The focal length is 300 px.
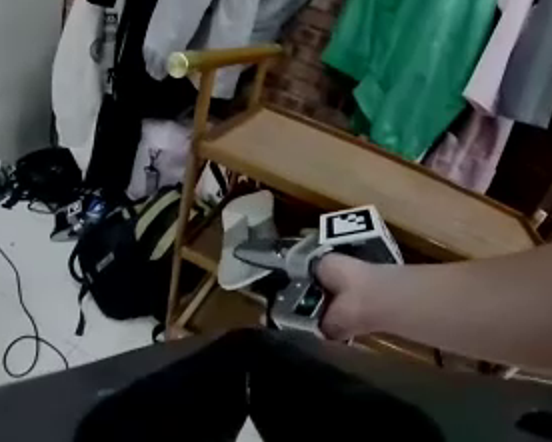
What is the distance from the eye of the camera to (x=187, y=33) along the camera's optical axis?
0.525 meters

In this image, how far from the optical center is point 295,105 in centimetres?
102.4

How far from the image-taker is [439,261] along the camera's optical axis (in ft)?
1.274

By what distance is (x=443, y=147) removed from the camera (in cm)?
68.2

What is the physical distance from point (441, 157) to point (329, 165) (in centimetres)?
37.6

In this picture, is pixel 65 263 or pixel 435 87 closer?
pixel 435 87

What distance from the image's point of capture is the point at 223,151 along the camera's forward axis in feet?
1.354

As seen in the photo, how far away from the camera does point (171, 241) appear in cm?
72.3

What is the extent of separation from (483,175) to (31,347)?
122.7 centimetres

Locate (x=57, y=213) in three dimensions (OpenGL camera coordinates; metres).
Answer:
(-0.828, 0.016, -0.976)

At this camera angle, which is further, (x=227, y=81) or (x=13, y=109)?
(x=13, y=109)

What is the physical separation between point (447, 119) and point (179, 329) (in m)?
0.777

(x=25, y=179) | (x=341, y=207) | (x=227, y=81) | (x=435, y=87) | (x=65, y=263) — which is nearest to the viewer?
(x=341, y=207)

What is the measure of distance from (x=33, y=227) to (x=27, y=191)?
0.724 feet

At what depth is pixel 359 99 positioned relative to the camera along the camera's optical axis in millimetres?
667

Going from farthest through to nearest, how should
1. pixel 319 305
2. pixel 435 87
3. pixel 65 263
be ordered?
pixel 65 263
pixel 435 87
pixel 319 305

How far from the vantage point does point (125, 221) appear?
830 millimetres

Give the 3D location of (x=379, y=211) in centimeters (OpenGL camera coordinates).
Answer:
(14.5, 1.3, -41.9)

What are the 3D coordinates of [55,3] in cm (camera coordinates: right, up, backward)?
(-89.8, 89.2, -85.8)

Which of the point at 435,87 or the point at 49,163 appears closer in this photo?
the point at 435,87

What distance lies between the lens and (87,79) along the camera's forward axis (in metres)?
0.742

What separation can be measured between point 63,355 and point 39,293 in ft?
0.747

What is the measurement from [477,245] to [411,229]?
0.152 m
